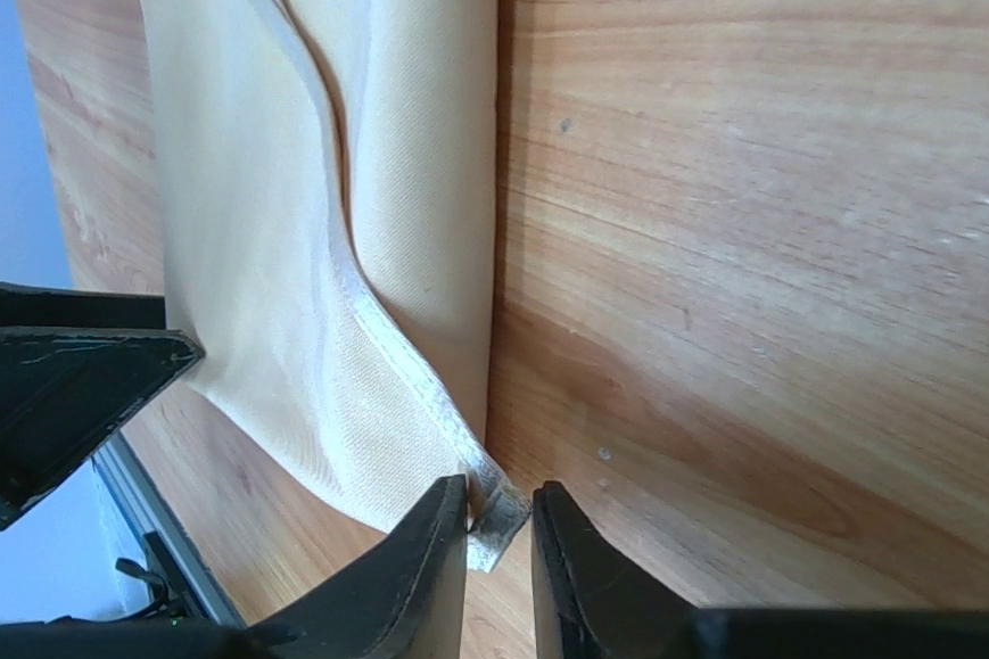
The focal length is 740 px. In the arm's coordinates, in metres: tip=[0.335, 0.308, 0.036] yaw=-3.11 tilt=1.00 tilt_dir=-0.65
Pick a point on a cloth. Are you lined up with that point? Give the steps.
Cloth: pixel (323, 98)
Spot straight below the gripper: (570, 465)
Gap right in the picture ≈ -0.083 m
Gap up in the picture ≈ 0.081 m
Picture right, in the arm's axes = (cos(yaw), sin(yaw)) = (cos(-3.11), sin(-3.11)) = (-1.000, -0.032)
Picture up, in the arm's axes = (-sin(yaw), cos(yaw)) = (0.032, -1.000)
Move = gap right × picture right + gap up × picture up = -0.083 × (-1.000, -0.032) + 0.081 × (0.032, -1.000) = (0.086, -0.078) m
New position = tip + move = (0.335, 0.308) + (0.086, -0.078) = (0.421, 0.230) m
Distance to move = √(0.086² + (-0.078)²) = 0.116 m
Lined up (within 0.02 m)? 0.116 ≥ 0.02, so no
